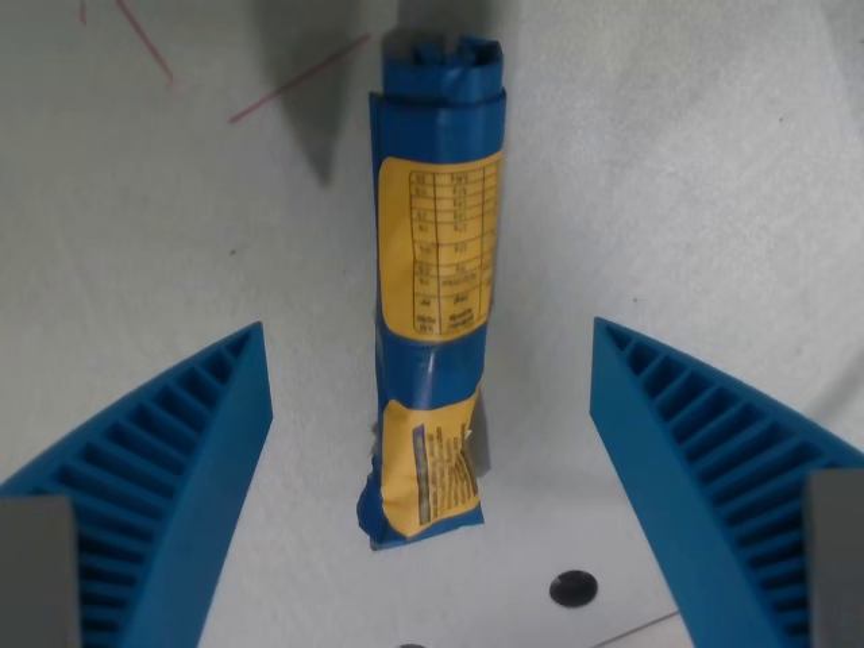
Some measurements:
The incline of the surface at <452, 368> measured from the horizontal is 23°.
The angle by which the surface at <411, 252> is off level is 26°.
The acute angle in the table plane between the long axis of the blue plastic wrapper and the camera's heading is 5°.
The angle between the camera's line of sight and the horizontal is 64°.
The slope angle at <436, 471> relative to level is 7°.
